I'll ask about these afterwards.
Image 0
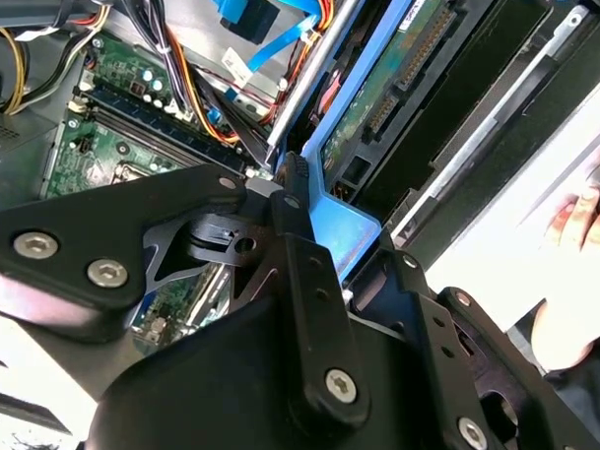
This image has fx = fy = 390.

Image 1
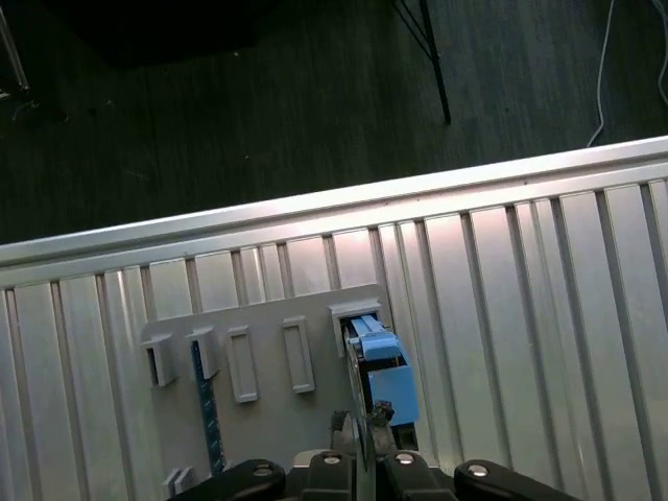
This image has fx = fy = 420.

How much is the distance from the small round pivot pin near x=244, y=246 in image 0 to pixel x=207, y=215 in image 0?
I'd say 1.8 cm.
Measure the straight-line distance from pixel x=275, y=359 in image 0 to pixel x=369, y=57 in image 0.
Estimated: 11.8 cm.
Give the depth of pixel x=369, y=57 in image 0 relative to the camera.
Roughly 14.5 cm.
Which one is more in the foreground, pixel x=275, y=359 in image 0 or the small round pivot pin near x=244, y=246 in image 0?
Pixel x=275, y=359 in image 0, by the look of it.
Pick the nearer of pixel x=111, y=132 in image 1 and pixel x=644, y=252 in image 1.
Pixel x=644, y=252 in image 1 is closer to the camera.
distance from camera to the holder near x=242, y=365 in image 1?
The camera is 33.4 cm from the holder near x=242, y=365 in image 1.
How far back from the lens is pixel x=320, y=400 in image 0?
I'd say 6.1 cm.
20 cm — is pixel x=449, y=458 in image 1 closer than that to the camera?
nope
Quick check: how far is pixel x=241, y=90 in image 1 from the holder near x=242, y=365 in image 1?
They're about 103.4 cm apart.
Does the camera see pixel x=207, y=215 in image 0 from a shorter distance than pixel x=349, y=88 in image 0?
yep
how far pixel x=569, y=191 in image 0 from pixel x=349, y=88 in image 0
About 32.8 cm.
